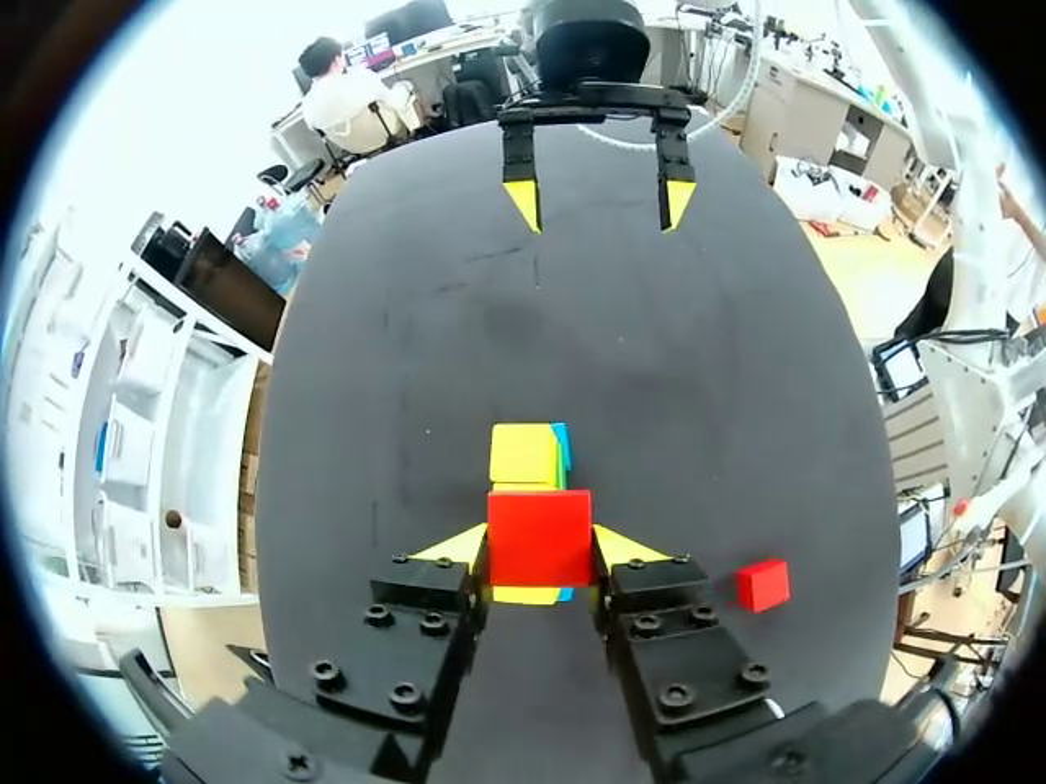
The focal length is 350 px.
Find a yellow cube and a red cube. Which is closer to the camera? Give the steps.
Yellow cube: pixel (525, 449), depth ≈ 17.5 cm
Red cube: pixel (540, 531), depth ≈ 9.8 cm
Compare the depths: 9.8 < 17.5
Closer to the camera: red cube
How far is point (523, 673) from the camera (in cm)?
20.4
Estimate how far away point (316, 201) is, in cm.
158.6
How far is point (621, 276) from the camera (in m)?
0.307
